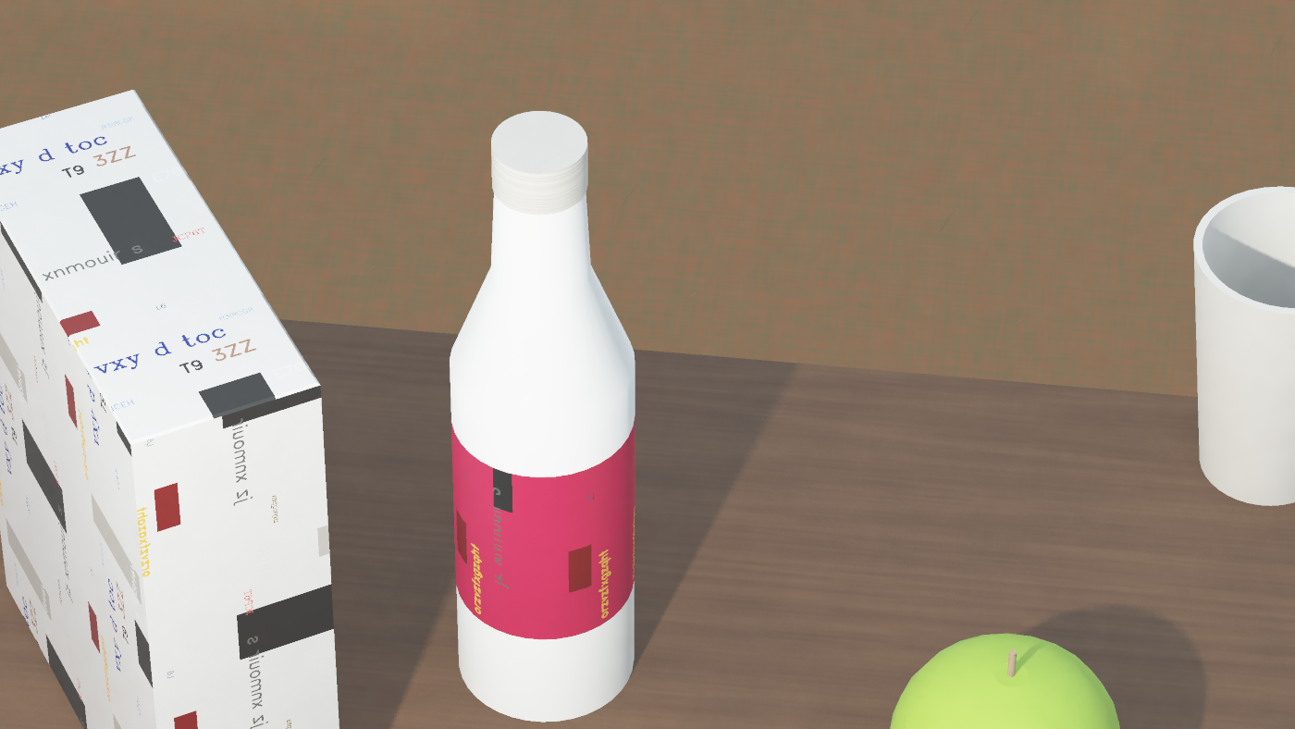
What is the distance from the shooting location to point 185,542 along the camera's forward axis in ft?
5.010

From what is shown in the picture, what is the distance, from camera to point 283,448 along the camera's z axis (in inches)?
59.85

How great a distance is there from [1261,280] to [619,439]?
27.1 centimetres

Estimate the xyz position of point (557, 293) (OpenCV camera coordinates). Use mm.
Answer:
(-28, -22, 1572)

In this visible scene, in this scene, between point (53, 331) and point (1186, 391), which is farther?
point (1186, 391)

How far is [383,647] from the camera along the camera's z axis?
171.0 centimetres

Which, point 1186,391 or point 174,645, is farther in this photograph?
point 1186,391

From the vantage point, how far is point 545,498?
5.291 feet

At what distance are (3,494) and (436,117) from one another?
148.3 cm

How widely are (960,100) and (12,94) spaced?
1.976 ft

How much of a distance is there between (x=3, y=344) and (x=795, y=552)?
0.299 m

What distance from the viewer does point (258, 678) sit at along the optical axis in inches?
62.24

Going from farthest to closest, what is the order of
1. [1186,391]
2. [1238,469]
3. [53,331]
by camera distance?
[1186,391]
[1238,469]
[53,331]

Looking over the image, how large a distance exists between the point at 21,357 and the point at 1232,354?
16.44 inches

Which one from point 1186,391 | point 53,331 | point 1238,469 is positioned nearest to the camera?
point 53,331

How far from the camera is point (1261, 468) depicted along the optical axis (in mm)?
1748

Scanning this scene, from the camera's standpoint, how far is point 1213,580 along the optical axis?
1735 millimetres

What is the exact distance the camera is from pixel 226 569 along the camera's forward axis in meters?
1.543

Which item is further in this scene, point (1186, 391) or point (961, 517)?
point (1186, 391)

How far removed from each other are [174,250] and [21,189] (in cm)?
5.8

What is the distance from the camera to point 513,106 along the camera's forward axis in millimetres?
3163

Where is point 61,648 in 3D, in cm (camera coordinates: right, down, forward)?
(-19.7, 9.5, 167.5)

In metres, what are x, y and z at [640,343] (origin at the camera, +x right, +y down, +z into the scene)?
(-0.004, -0.013, 3.001)
